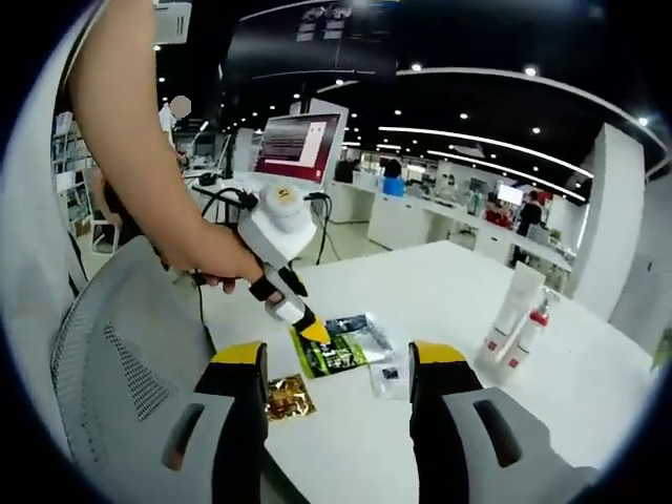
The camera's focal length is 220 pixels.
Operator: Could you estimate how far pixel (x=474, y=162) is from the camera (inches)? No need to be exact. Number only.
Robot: 184
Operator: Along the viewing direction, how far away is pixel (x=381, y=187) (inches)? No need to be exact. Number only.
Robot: 129
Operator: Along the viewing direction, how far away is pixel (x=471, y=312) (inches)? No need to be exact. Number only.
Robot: 18
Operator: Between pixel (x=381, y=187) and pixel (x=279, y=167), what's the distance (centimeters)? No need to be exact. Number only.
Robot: 281
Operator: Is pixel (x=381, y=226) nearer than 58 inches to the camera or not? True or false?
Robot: false
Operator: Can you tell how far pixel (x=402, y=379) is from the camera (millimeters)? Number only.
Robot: 274
